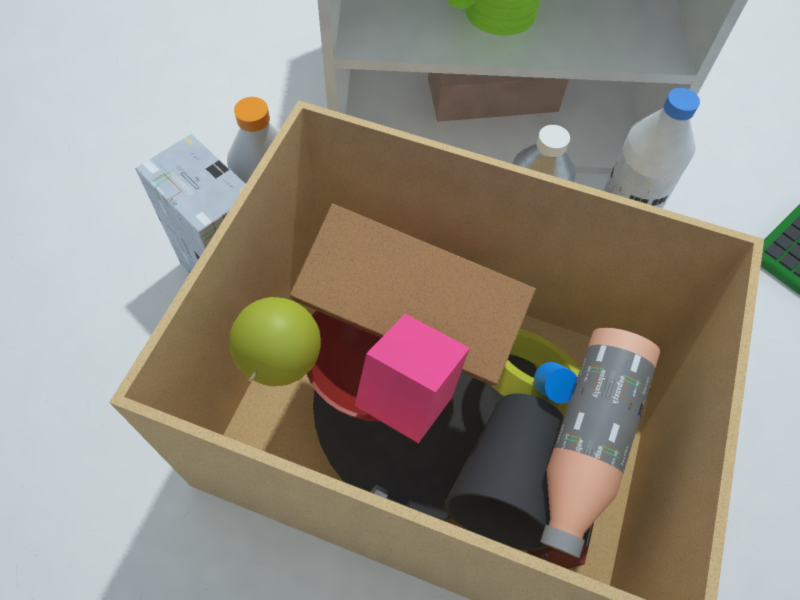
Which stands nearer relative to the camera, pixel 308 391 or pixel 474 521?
pixel 474 521

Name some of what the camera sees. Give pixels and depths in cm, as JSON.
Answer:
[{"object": "box", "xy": [414, 284], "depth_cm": 53.4}, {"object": "block", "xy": [410, 376], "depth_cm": 46.4}]

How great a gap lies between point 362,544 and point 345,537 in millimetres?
15

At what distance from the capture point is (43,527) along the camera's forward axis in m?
0.622

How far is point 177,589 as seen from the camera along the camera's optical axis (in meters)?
0.599

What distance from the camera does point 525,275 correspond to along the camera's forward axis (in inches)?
26.67

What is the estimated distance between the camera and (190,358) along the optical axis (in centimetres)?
53.6

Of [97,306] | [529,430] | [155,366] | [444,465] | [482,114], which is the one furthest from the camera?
[482,114]

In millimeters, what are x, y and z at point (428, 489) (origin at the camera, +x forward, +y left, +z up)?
(634, -27, -177)

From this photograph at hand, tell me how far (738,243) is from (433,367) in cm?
26.8

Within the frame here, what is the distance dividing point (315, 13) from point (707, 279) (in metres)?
0.682

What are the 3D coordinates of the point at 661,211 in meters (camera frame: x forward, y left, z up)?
(0.542, -0.209, 0.071)

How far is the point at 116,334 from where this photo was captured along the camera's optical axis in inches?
28.37

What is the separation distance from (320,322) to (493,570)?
240mm

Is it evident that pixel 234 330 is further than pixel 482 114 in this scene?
No

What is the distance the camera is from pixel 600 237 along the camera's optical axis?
589mm

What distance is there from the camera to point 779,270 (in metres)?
0.765

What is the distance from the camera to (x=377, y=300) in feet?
1.744
